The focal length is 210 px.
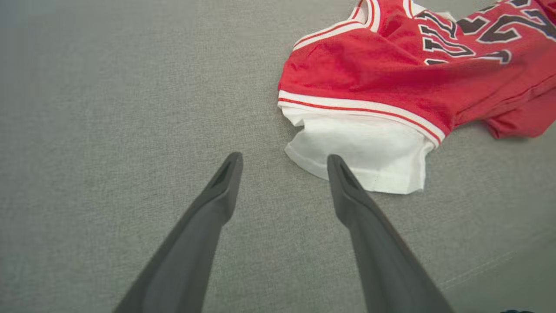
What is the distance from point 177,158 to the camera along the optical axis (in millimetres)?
179

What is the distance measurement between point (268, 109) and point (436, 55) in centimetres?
16.6

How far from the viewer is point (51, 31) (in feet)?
0.865

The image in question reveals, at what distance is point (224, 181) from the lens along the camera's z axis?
83 millimetres

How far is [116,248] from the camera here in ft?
0.488

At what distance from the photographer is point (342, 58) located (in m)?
0.202

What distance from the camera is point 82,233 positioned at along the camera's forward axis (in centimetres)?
15.0

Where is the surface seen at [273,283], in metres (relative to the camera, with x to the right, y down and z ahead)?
(-0.003, 0.098, 0.153)

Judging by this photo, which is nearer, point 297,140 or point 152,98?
point 297,140

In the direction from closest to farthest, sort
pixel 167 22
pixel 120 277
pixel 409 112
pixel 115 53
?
pixel 120 277 → pixel 409 112 → pixel 115 53 → pixel 167 22

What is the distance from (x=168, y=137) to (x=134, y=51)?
133 mm

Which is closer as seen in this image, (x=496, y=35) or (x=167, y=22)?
(x=496, y=35)

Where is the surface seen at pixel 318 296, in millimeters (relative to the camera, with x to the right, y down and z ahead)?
(30, 110, 154)

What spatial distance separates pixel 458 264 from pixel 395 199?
0.254 feet

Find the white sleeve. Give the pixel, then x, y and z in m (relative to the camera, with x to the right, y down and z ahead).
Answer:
[365,152], at (0.070, 0.003, 0.168)

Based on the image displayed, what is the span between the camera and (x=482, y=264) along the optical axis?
176 mm

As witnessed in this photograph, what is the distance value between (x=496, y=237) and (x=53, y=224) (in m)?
0.374

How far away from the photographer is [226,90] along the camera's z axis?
215 millimetres
